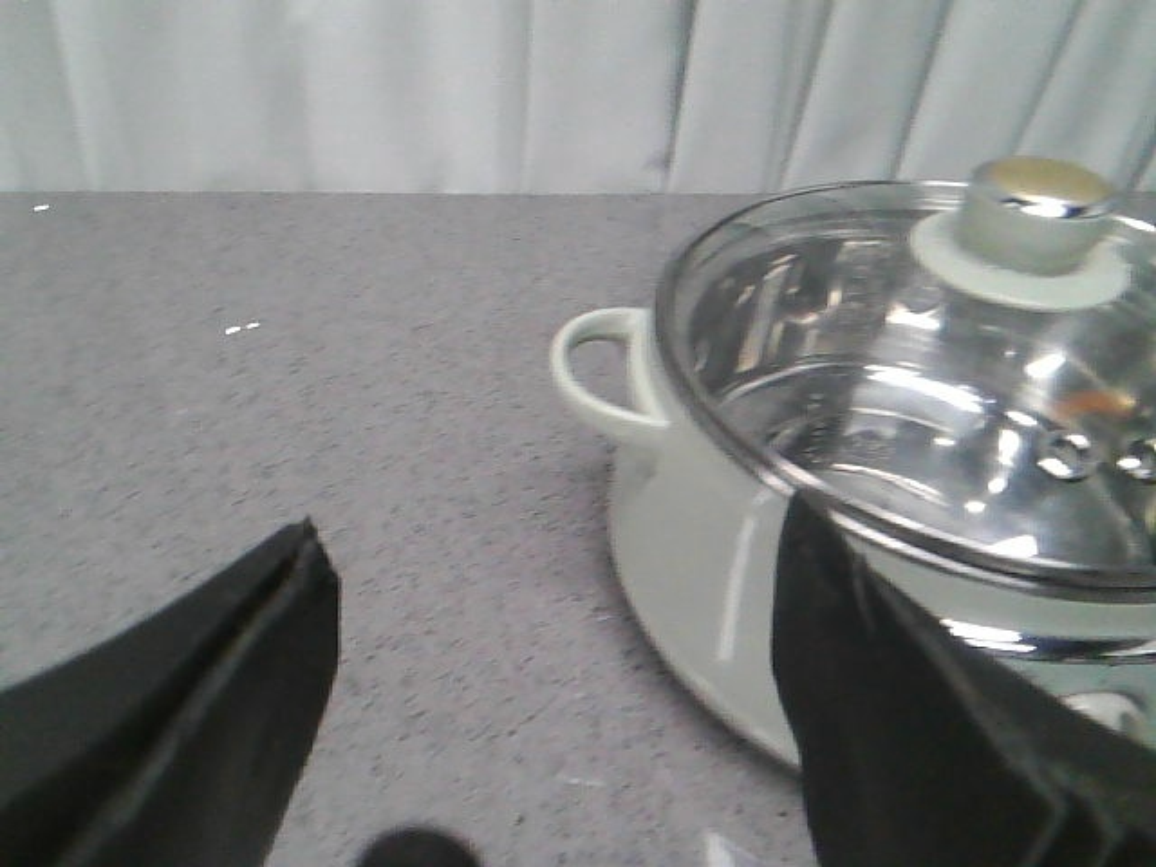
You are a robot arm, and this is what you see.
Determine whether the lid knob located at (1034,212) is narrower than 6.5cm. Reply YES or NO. YES
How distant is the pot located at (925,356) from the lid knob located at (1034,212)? About 14.8cm
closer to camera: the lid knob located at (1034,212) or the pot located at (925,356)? The lid knob
